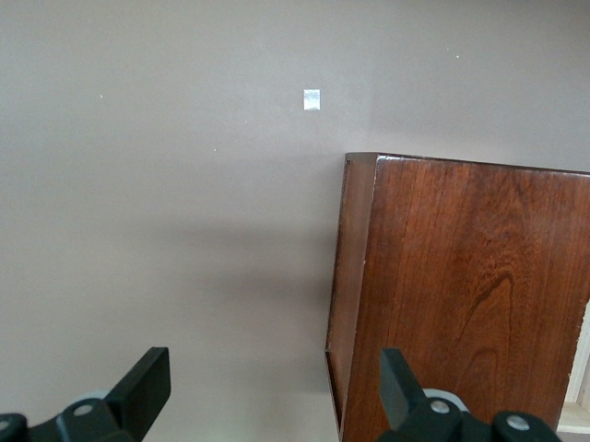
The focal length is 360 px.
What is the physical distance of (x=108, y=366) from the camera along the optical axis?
2.025 feet

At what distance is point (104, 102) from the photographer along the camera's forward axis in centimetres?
53.4

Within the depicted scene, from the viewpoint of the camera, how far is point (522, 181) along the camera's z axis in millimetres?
362

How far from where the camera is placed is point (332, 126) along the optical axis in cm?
55.0

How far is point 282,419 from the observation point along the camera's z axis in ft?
2.123

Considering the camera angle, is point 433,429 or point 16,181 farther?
point 16,181

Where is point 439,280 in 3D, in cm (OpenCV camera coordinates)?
(15.0, 5.9, 37.9)

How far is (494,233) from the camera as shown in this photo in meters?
0.371

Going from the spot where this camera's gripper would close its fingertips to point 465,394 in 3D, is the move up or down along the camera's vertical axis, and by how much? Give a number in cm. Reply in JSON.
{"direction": "down", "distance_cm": 13.3}

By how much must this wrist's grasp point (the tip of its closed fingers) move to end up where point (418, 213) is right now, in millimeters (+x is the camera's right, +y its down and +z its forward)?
(133, -74, 199)

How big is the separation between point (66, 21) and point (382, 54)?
0.462 m

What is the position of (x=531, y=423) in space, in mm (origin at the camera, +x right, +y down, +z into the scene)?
(62, 52, 94)

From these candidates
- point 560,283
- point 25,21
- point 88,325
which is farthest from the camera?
point 88,325

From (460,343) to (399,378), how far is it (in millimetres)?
319

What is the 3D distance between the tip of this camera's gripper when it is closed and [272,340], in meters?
0.473

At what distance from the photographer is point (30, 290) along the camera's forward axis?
587mm

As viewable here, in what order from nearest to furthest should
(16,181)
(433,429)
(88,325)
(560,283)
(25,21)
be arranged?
(433,429) < (560,283) < (25,21) < (16,181) < (88,325)

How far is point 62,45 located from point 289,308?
530 millimetres

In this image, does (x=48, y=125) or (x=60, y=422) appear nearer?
(x=60, y=422)

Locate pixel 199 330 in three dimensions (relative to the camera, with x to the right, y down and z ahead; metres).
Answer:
(-0.168, 0.180, 0.609)

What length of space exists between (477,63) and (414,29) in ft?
0.364

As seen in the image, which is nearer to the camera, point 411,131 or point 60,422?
point 60,422

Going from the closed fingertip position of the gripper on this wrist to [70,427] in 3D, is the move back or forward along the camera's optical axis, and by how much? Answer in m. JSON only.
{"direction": "back", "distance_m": 0.065}

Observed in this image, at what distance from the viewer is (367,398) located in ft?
1.320

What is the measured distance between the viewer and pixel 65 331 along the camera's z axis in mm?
603

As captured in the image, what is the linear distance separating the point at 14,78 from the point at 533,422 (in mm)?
699

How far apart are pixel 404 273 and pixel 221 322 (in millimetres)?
354
